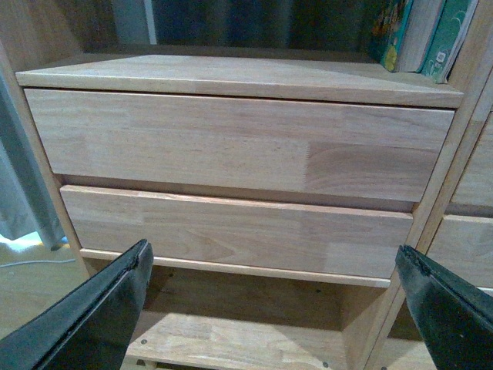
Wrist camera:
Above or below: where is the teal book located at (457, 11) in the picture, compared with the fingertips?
above

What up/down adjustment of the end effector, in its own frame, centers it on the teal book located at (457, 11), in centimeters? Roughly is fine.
up: 7 centimeters

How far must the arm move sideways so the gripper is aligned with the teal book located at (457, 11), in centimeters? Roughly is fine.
right: 24 centimeters

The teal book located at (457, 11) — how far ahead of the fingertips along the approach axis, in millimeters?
about 335 millimeters

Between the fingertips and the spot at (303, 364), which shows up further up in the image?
the fingertips

